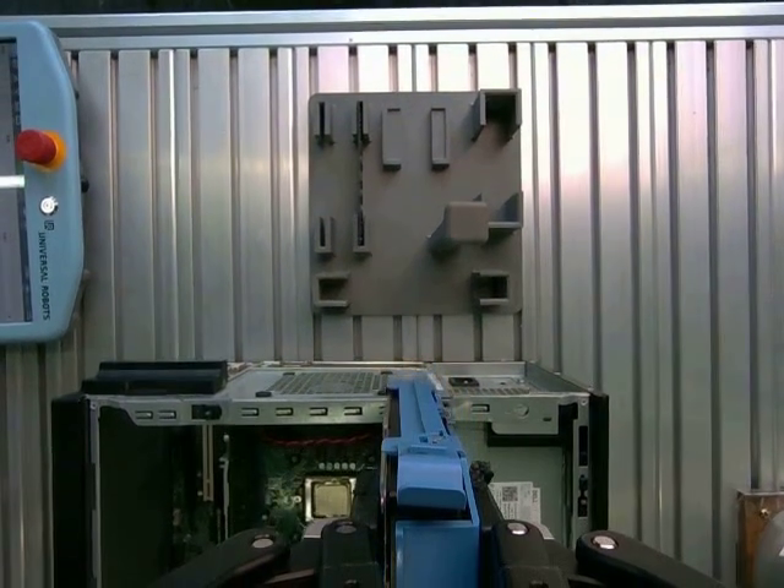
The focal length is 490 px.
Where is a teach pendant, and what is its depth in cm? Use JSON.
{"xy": [36, 183], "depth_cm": 43.6}
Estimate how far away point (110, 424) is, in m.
0.33
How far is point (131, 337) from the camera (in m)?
0.48
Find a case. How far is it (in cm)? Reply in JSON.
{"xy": [159, 379], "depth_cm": 33.2}
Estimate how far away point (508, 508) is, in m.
0.33
